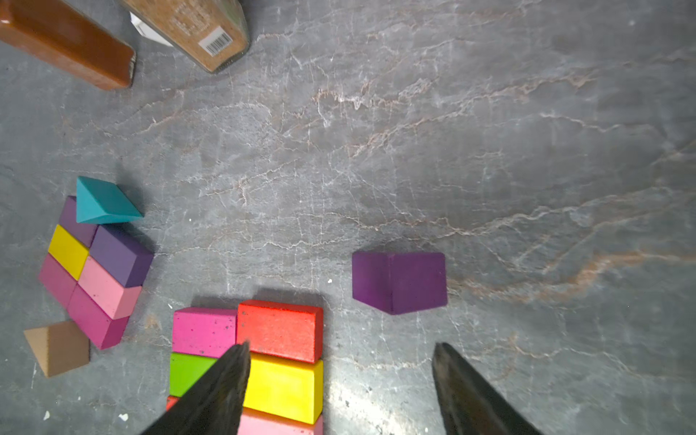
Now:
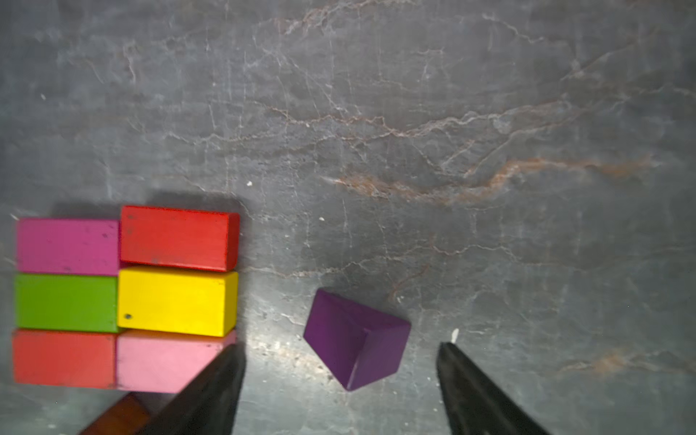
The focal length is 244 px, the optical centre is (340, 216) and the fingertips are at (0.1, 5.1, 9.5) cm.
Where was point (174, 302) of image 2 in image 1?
[275, 387]
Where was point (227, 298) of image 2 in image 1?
[316, 388]
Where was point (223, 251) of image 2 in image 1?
[312, 344]
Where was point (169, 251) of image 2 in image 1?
[271, 342]
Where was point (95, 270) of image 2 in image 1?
[220, 355]
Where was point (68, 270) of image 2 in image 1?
[203, 354]
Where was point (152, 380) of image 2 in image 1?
out of view
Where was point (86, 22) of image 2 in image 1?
[217, 167]
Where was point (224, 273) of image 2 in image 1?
[313, 364]
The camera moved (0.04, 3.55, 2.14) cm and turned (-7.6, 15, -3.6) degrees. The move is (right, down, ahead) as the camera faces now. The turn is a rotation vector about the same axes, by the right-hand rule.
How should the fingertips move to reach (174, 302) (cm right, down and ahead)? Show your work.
Match in image 1: (275, 387)
Lens distortion: small, but non-square pixels can throw off triangulation
Estimated depth ≈ 13.2 cm
Right of the camera ≈ -9.0 cm
Down from the camera ≈ 4.3 cm
Offset = (right, down, depth) - fingertips = (-9.0, 4.3, 13.2) - (0.1, 5.1, 9.5) = (-9.1, -0.8, 3.7) cm
Between the fingers? no
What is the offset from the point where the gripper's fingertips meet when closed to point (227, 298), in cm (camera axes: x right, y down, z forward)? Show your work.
Match in image 1: (316, 388)
Lens distortion: small, but non-square pixels can throw off triangulation
Estimated depth ≈ 13.4 cm
Right of the camera ≈ -6.2 cm
Down from the camera ≈ 4.2 cm
Offset = (right, down, depth) - fingertips = (-6.2, 4.2, 13.4) - (0.1, 5.1, 9.5) = (-6.3, -0.9, 3.9) cm
Between the fingers? no
